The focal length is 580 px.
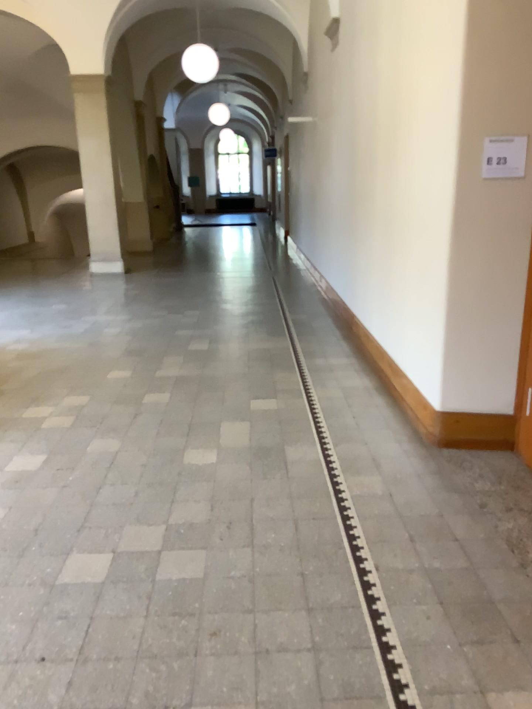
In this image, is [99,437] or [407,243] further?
[407,243]

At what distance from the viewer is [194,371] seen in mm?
4910

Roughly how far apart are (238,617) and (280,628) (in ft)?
0.53

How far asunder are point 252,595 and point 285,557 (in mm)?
279

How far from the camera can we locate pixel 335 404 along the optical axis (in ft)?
13.6

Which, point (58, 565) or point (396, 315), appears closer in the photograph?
point (58, 565)

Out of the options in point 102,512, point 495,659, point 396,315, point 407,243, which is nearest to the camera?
point 495,659

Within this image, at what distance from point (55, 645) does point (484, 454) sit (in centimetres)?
244

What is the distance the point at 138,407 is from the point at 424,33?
3.07m

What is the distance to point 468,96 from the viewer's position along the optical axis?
2977mm

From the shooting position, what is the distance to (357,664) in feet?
6.31

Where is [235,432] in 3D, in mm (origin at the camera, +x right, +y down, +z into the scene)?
(-189, 549, 3760)

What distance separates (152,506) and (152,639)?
0.89m

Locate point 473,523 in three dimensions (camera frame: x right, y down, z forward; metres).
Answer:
(0.96, 0.82, 2.69)

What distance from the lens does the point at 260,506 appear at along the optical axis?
2879 mm

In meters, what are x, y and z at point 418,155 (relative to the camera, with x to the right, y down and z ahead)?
(0.98, -1.22, 3.72)

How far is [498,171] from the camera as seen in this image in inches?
121

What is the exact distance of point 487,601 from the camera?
7.23 ft

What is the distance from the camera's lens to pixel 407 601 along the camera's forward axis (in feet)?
7.27

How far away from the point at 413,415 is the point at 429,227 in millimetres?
1210

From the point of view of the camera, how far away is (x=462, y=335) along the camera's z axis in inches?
131

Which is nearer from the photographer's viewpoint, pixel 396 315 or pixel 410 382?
pixel 410 382

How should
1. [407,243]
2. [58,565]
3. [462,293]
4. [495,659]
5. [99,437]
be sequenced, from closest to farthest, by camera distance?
[495,659] → [58,565] → [462,293] → [99,437] → [407,243]
